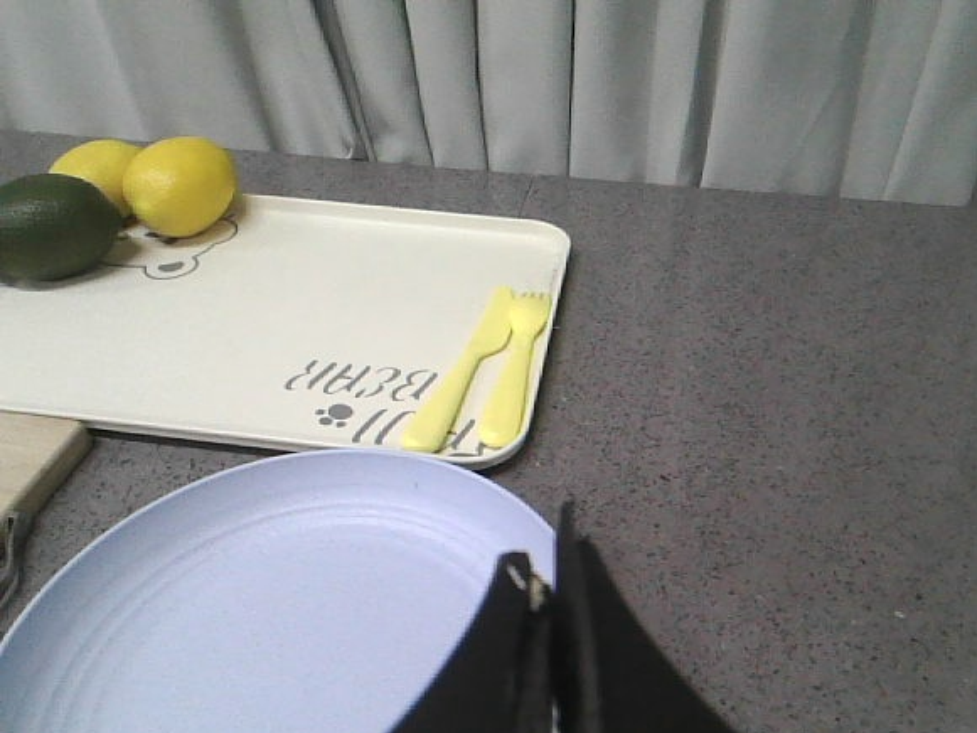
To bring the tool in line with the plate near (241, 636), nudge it left.
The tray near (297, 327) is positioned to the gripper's left.
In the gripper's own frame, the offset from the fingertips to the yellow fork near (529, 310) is 0.9 cm left, 6.9 cm down and 41.1 cm forward.
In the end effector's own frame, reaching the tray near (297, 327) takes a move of 15.3 cm left, 7.8 cm down and 39.9 cm forward.
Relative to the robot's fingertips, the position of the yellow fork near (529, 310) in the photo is higher.
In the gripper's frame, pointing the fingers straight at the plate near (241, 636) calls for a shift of 12.5 cm left and 14.8 cm down.
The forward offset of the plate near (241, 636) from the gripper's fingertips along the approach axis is 18.9 cm.
